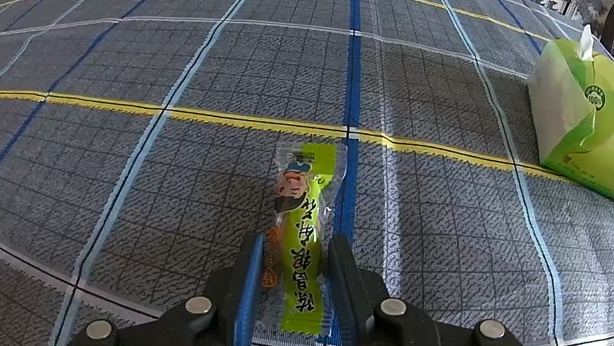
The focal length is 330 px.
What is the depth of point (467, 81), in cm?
21.0
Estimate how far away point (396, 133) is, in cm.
17.2
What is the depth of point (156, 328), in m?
0.067
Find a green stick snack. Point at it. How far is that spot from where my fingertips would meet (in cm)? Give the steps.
Where the fingertips would meet: at (295, 246), depth ≈ 12.9 cm
Green stick snack: at (309, 168), depth ≈ 13.5 cm
Forward = object depth - fingertip depth = 13.5 - 12.9 = 0.6 cm
Right of the fingertips ≈ 0.6 cm
Down from the fingertips ≈ -3.1 cm
Straight-line distance = √(forward² + right² + down²) = √(0.6² + 0.6² + (-3.1)²) = 3.2 cm
